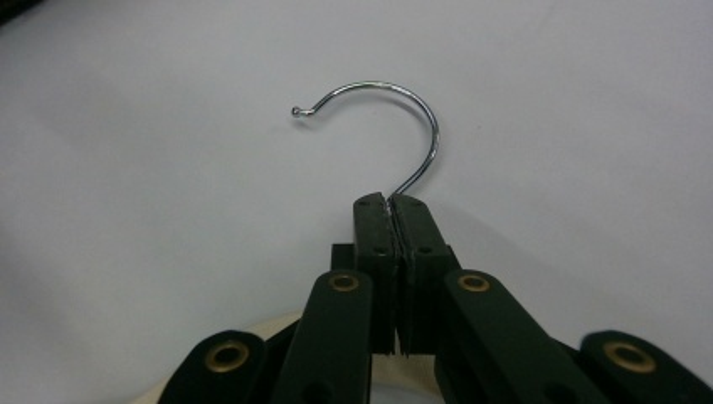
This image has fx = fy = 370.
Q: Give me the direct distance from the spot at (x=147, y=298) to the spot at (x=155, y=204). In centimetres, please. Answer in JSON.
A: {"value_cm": 3.3}
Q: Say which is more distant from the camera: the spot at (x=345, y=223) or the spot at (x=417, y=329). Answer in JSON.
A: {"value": "spot at (x=345, y=223)"}
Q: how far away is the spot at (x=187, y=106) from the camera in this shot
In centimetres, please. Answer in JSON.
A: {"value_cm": 14.6}
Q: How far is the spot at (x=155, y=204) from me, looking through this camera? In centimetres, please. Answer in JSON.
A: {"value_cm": 12.6}
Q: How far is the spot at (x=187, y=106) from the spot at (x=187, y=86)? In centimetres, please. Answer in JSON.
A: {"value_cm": 1.1}
